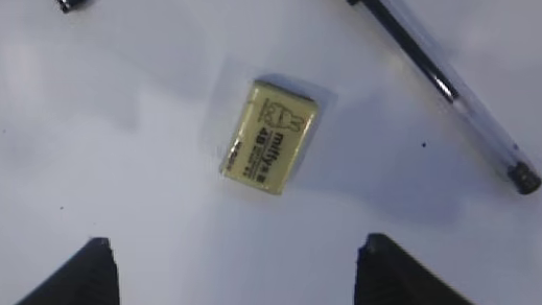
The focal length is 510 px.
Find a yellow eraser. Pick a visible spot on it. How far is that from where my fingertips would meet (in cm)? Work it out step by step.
Where the fingertips would meet: pixel (233, 250), depth ≈ 12.1 cm
Yellow eraser: pixel (279, 116), depth ≈ 15.9 cm
Ahead = object depth - fingertip depth = 15.9 - 12.1 = 3.8 cm
Right of the fingertips ≈ 1.4 cm
Down from the fingertips ≈ -3.4 cm
Total distance = √(ahead² + right² + down²) = √(3.8² + 1.4² + (-3.4)²) = 5.3 cm
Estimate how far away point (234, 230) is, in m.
0.186
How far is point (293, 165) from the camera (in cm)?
17.7
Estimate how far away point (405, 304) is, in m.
0.089
